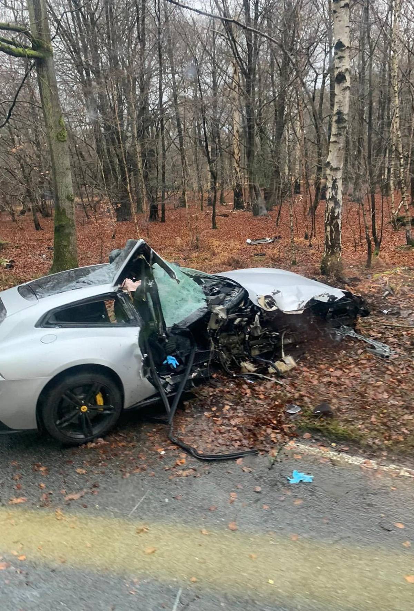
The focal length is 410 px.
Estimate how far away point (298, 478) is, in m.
3.43
